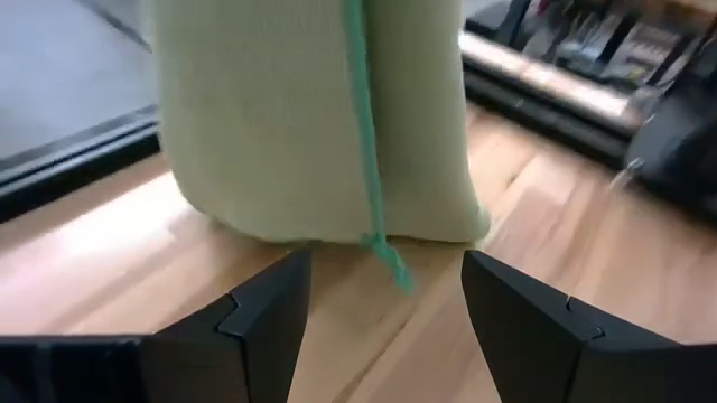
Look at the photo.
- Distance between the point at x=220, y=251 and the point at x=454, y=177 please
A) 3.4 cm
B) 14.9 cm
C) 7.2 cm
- B
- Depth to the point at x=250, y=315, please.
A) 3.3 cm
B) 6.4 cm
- B
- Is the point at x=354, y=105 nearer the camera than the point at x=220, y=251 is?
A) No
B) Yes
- B
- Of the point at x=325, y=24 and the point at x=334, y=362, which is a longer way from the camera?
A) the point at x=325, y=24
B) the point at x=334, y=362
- B
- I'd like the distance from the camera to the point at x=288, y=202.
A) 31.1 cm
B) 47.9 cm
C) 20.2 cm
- C
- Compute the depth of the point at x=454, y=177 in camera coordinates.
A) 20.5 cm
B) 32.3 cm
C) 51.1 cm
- A
